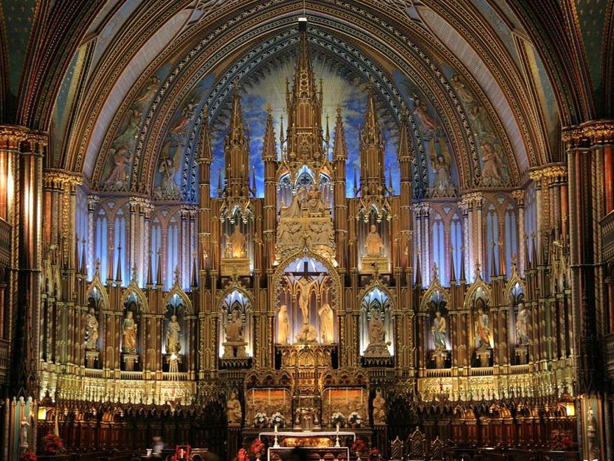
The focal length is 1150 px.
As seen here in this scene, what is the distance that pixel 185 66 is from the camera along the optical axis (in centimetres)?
4853

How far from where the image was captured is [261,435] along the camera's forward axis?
42.5 metres

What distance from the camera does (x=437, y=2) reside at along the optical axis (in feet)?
147

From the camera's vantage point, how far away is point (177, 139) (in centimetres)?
4927

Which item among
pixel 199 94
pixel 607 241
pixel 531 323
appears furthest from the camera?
pixel 199 94

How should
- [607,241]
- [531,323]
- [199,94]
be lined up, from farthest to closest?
1. [199,94]
2. [531,323]
3. [607,241]

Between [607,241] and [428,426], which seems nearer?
[607,241]

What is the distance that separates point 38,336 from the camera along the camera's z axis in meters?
36.1

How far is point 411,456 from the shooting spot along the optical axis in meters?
41.3

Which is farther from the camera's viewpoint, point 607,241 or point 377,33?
point 377,33

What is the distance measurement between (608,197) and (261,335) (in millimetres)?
15880

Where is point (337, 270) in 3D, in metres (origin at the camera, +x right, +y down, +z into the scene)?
(1.23, 1.61, 46.19)

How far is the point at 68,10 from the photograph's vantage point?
36772mm

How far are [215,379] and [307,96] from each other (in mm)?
12139

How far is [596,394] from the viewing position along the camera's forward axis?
1347 inches

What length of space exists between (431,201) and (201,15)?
1225 centimetres

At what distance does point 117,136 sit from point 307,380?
1255 centimetres

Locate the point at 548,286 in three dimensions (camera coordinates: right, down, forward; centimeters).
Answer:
(850, 198, 4061)

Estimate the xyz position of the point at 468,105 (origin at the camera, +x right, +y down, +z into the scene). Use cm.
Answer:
(665, -514, 4743)

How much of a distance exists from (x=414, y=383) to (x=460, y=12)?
14.5 m

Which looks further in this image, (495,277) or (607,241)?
(495,277)

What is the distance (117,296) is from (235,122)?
897 centimetres

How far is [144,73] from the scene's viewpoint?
154ft
